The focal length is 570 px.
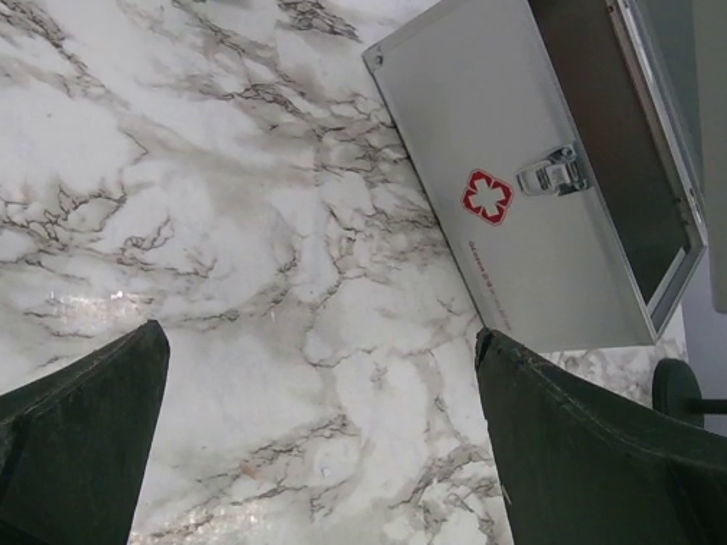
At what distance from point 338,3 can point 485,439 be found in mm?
332

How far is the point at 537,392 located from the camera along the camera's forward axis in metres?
0.105

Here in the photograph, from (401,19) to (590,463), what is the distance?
16.50 inches

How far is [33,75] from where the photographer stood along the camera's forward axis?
0.248 m

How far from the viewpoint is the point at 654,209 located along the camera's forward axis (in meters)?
0.470

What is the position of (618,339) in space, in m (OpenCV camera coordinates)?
(0.166, 0.044, 0.374)

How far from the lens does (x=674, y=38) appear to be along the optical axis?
0.461m

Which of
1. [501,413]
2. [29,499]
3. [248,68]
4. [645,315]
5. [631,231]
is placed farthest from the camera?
[631,231]

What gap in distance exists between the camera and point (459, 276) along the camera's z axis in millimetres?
433

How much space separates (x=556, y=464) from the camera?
9.6cm

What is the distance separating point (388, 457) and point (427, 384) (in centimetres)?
6.0

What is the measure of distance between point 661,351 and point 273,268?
540 mm

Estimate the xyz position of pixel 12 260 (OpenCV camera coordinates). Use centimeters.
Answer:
(-14.9, -0.5, 23.1)

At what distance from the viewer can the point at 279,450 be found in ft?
0.998

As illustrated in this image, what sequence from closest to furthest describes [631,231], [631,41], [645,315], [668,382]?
[645,315] → [631,41] → [631,231] → [668,382]

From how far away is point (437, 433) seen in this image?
1.283 ft

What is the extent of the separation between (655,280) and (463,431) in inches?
7.08

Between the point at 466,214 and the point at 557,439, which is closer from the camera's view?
the point at 557,439

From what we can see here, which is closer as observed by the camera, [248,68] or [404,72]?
[248,68]

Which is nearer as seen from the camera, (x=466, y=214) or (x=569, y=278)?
(x=569, y=278)

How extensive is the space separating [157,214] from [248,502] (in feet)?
0.506

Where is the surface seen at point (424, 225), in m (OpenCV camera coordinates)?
(0.044, -0.034, 0.416)

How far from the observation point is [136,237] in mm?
269
